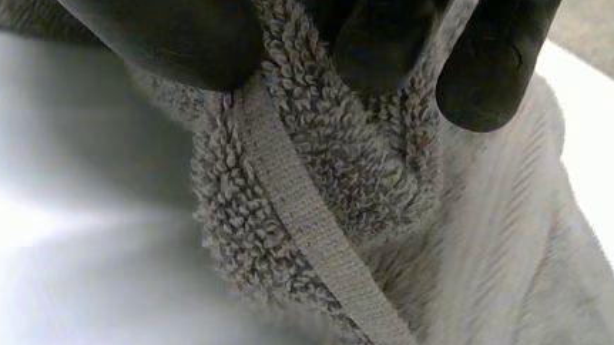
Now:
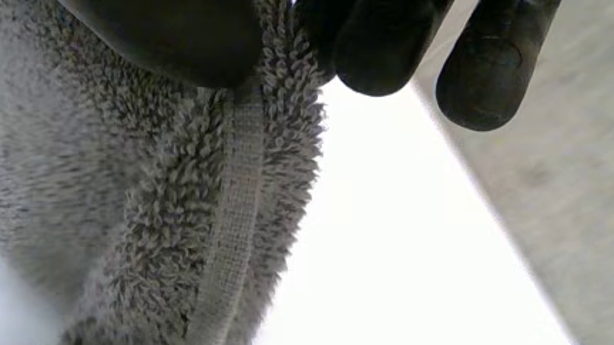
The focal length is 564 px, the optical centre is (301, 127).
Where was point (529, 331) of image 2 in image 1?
out of view
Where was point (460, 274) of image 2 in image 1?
out of view
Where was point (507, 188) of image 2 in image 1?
out of view
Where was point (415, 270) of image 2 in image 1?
out of view
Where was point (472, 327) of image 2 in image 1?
out of view
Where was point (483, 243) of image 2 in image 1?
out of view
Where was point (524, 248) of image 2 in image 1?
out of view
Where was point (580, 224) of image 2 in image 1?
out of view
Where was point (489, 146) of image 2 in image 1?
out of view
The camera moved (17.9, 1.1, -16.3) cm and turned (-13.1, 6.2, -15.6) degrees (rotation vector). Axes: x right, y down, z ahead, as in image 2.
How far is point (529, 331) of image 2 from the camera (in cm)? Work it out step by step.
Same point in image 1: out of view, so can't triangulate
Estimated depth ≈ 61.2 cm
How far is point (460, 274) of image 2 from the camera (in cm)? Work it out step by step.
Same point in image 1: out of view, so can't triangulate
Estimated depth ≈ 59.3 cm
